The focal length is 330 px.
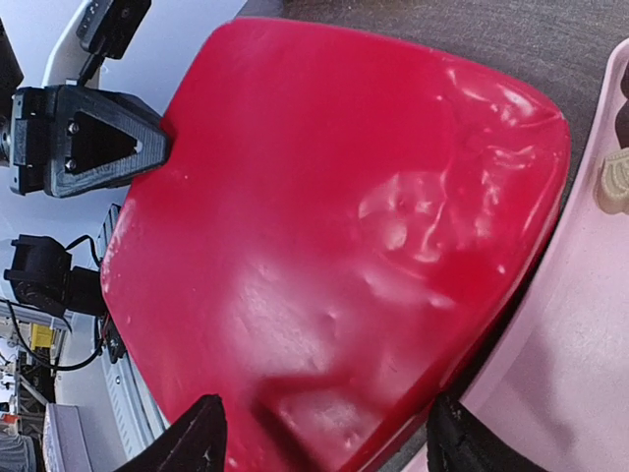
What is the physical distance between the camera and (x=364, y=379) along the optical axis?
0.084 metres

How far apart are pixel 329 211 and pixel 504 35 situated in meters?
0.164

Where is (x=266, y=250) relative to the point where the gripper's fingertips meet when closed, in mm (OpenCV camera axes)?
(-19, -49, 18)

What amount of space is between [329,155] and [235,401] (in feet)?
0.295

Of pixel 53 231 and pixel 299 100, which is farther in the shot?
pixel 53 231

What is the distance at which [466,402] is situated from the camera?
11.2 centimetres

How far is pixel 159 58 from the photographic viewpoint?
462mm

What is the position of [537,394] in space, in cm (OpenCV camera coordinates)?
(8.6, 6.3, 10.1)

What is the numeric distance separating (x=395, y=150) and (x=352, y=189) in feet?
0.055

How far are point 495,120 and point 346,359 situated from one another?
7.6cm

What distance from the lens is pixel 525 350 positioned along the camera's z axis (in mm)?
110

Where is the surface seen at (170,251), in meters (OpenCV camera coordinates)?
(-0.068, 0.008, 0.143)

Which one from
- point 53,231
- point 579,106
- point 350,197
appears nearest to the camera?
point 350,197

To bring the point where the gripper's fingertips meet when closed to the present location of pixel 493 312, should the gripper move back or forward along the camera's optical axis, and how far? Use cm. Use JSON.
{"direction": "back", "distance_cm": 1.8}

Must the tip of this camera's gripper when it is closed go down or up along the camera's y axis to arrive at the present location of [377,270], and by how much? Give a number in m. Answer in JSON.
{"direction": "up", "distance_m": 0.045}

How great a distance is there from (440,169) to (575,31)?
153mm

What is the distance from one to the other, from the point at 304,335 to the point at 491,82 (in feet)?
0.300

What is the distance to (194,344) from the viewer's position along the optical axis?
4.86 inches

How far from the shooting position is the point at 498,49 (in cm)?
15.4

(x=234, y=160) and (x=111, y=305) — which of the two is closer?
(x=234, y=160)

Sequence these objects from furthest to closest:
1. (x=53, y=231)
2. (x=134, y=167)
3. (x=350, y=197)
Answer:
1. (x=53, y=231)
2. (x=134, y=167)
3. (x=350, y=197)

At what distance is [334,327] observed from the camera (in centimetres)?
9.1

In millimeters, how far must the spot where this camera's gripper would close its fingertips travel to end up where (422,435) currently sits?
66

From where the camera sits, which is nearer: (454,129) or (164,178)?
(454,129)

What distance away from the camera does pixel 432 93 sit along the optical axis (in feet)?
0.284

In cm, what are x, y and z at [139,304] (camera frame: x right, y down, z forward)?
(-9.4, 3.7, 15.4)

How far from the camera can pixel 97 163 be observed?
17.2 centimetres
